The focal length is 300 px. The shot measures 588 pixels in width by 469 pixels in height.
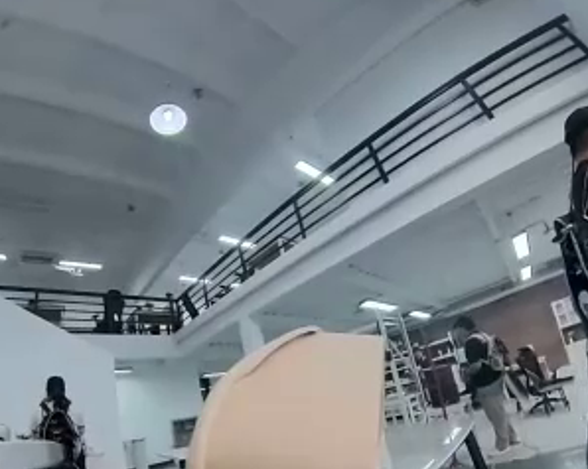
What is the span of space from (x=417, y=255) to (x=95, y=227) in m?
6.809

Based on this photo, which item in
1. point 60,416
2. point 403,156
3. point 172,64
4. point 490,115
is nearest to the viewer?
point 60,416

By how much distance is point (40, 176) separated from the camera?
16.107 feet

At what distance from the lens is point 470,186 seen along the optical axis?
100.17 inches

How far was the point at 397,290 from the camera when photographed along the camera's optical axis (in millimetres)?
5090

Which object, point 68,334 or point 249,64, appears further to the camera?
point 249,64

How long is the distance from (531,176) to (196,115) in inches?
198.34

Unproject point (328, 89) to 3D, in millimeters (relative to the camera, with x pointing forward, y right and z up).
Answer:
(4400, 498, 2121)

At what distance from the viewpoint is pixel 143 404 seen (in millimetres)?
5194

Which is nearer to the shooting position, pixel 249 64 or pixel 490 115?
pixel 490 115

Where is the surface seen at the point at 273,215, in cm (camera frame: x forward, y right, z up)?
(448.2, -30.1, 28.1)

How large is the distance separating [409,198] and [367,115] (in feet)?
5.792

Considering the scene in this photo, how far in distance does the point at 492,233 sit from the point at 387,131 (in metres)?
1.893

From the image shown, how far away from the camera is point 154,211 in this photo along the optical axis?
671.2cm

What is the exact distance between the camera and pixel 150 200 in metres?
6.398

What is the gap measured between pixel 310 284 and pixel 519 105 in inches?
113.28

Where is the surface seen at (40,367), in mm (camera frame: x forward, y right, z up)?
(2607, -3041, -1370)

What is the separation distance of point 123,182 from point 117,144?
921mm

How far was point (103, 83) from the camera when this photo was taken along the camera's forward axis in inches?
167.89

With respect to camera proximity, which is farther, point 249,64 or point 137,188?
point 137,188

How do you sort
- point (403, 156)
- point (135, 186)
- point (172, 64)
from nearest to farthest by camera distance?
1. point (403, 156)
2. point (172, 64)
3. point (135, 186)

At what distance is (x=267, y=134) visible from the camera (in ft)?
16.662

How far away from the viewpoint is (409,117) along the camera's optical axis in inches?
135.16
